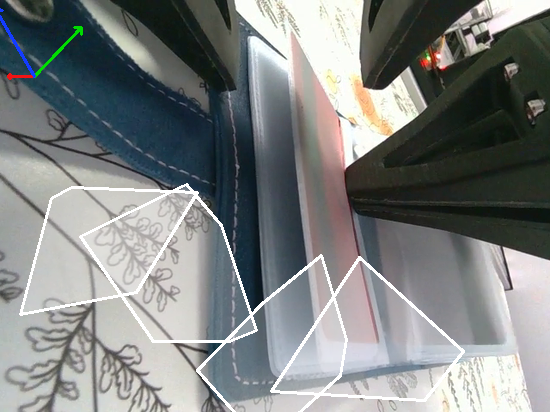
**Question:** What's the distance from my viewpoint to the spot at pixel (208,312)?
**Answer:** about 75 millimeters

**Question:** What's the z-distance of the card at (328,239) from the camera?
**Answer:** about 102 millimeters

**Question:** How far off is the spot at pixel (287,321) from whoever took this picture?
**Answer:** about 81 millimeters

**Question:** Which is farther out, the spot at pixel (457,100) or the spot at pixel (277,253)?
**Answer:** the spot at pixel (457,100)

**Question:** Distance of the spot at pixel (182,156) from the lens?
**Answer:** about 80 millimeters

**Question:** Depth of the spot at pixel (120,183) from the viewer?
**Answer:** about 68 millimeters

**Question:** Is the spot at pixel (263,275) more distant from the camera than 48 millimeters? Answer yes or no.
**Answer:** yes

